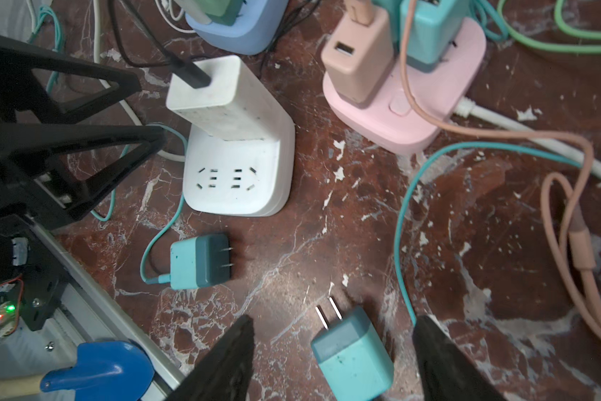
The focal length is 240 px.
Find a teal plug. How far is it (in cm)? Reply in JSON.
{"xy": [355, 362], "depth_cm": 15.8}
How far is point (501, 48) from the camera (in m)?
0.186
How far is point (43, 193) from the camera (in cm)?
14.1
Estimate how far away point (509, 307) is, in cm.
16.0
